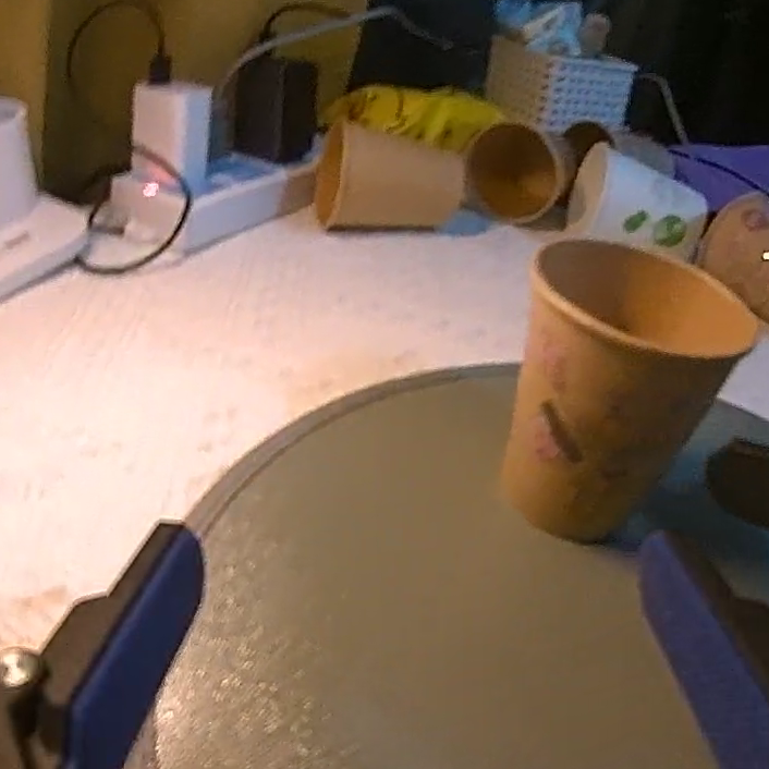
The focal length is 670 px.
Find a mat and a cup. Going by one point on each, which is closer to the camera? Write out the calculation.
Mat: at (420, 746), depth ≈ 14.6 cm
Cup: at (623, 392), depth ≈ 17.4 cm
Compare the depths: 14.6 < 17.4
Closer: mat
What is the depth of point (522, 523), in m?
0.218
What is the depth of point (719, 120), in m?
1.017
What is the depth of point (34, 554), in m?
0.170
